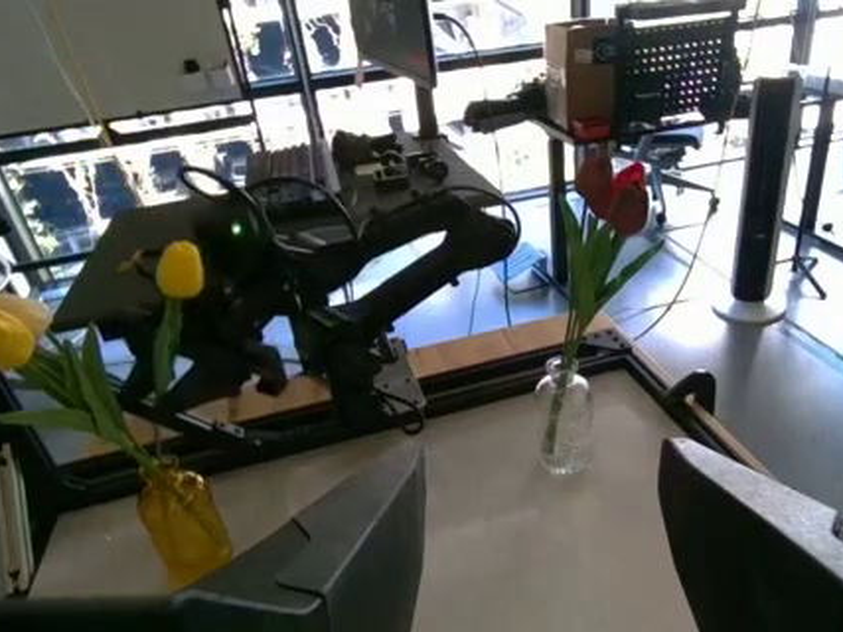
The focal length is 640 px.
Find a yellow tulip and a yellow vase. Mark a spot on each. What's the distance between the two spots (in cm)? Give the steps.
Yellow tulip: pixel (178, 275), depth ≈ 55.0 cm
Yellow vase: pixel (178, 512), depth ≈ 59.0 cm
Offset across the image ≈ 21.5 cm
Depth offset = 59.0 − 55.0 = 4.0 cm
Distance = √(offset across the image² + depth offset²) = √(21.5² + 4.0²) = 21.9 cm
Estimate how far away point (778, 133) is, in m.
2.36
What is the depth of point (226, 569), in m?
0.06
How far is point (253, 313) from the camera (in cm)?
64.5
